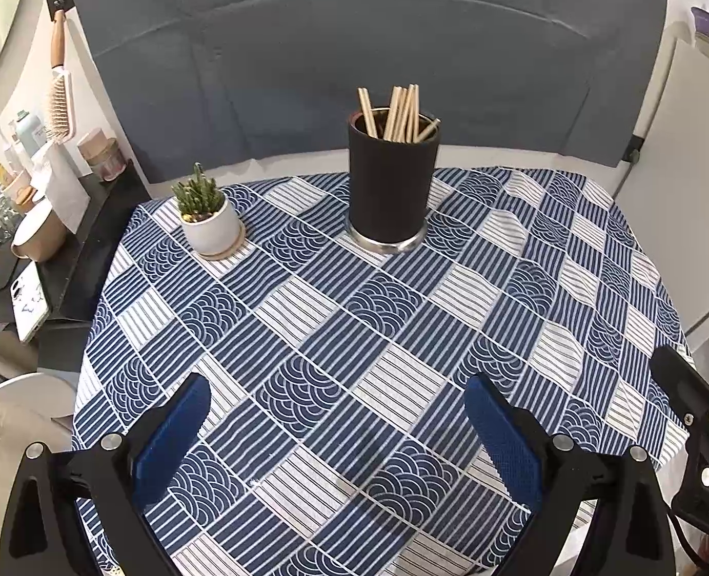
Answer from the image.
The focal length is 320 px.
Q1. Camera distance of the spot at pixel (162,313) (cm)? Round it. Say it as you would aloud.
A1. thirty-six centimetres

Q2. Camera distance of the cloth near (388,343) (cm)? Round it. Say it as you would aloud.
A2. thirty-five centimetres

Q3. Camera distance of the black holder near (392,184) (cm)? Round it. Say it as you would aloud.
A3. thirty-four centimetres

Q4. Camera distance of the small potted plant near (207,212) (cm)? Round it. Say it as you would aloud.
A4. thirty-seven centimetres

Q5. Camera distance of the spot at pixel (509,186) (cm)? Round it. Say it as you would aloud.
A5. fifty-one centimetres

Q6. Camera distance of the spot at pixel (390,203) (cm)? Round it. Say it as you would aloud.
A6. thirty-six centimetres

Q7. Out of the spot at pixel (248,172) and the spot at pixel (439,500), which one is the farther away?
A7. the spot at pixel (248,172)

